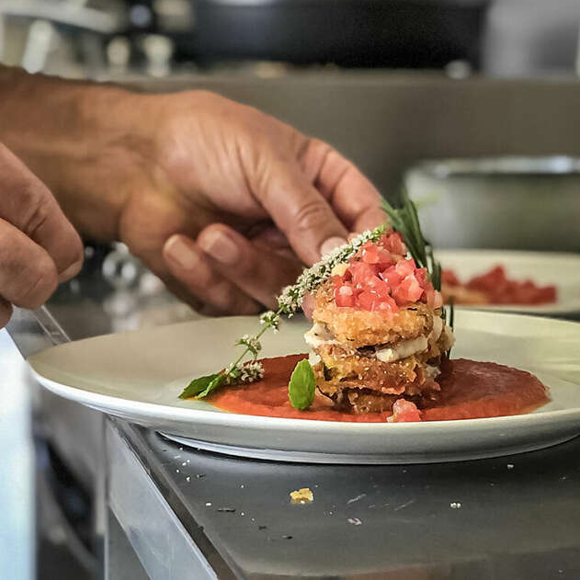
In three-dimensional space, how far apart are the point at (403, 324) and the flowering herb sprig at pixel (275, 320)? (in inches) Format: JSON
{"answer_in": 2.9}

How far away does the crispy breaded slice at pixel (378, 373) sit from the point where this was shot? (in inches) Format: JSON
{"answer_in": 30.8}

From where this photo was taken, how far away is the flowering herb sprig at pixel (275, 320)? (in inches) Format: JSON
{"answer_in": 32.5}

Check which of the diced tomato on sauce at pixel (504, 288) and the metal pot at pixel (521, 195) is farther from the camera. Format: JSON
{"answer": "metal pot"}

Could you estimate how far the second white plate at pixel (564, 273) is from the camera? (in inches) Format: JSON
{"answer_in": 47.1}

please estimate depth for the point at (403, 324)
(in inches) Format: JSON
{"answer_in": 30.8}

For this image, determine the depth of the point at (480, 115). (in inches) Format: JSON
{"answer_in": 62.5}

